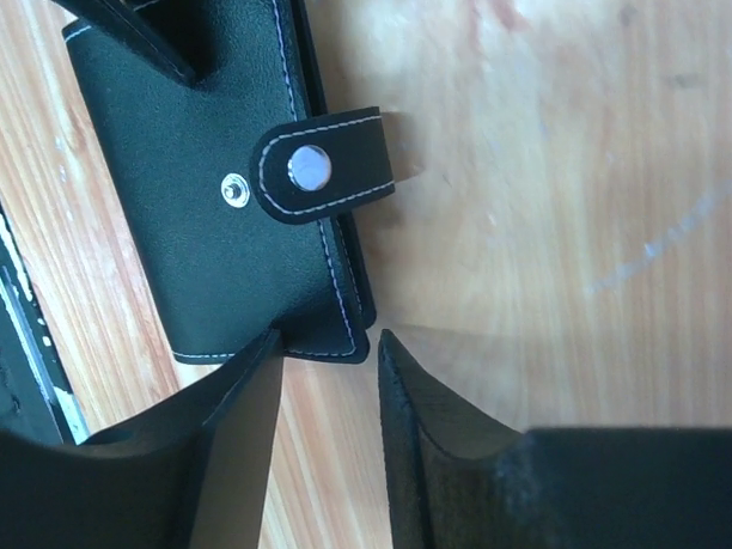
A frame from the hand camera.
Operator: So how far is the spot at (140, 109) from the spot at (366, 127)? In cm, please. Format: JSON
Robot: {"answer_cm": 6.6}
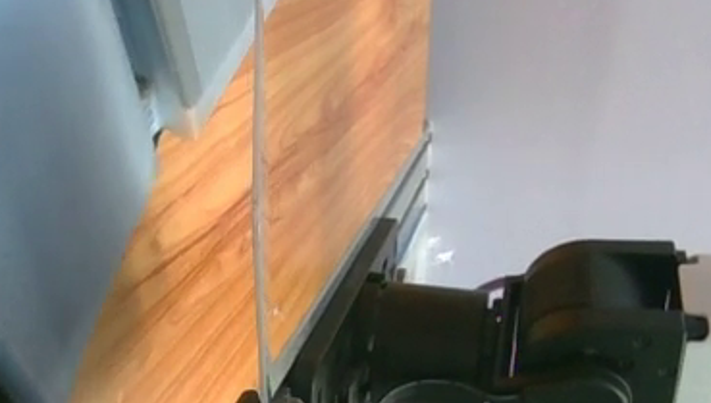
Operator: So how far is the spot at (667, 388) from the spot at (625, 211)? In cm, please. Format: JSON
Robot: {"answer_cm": 36.3}
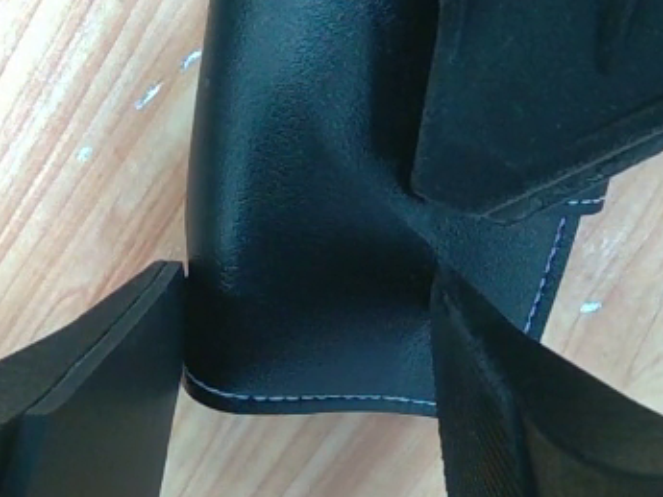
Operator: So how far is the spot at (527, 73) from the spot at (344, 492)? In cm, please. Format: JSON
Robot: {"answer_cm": 11.4}
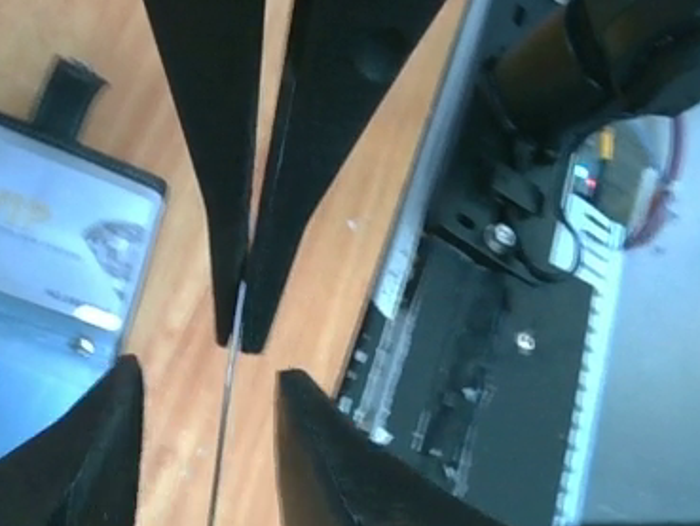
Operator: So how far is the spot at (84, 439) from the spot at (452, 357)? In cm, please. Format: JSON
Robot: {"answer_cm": 29.8}
